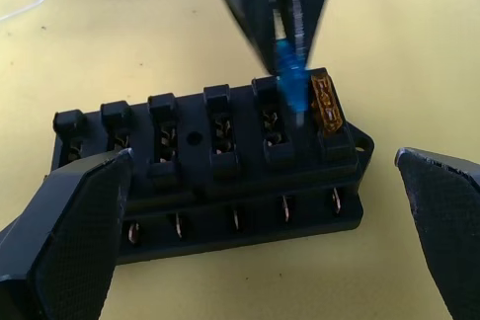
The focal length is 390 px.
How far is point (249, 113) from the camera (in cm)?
12.0
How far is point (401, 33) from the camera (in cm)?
17.0
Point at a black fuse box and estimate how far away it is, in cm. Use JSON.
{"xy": [209, 176], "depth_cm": 11.0}
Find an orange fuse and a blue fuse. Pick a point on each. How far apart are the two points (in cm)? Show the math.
Orange fuse: at (325, 103), depth ≈ 10.8 cm
Blue fuse: at (287, 88), depth ≈ 10.0 cm
Gap in the image plane ≈ 1.2 cm
Depth gap = 10.8 − 10.0 = 0.8 cm
Total distance = √(gap in the image plane² + depth gap²) = √(1.2² + 0.8²) = 1.4 cm
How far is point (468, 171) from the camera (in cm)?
7.6
